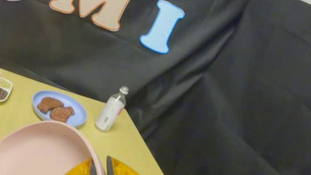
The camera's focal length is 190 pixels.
camera depth of the large pink plate at pixel 21,170:
163 millimeters
nearest pick (point 153,93, the yellow table at pixel 15,117):
the yellow table at pixel 15,117
camera-to-point 259,111 distance:
854 millimeters
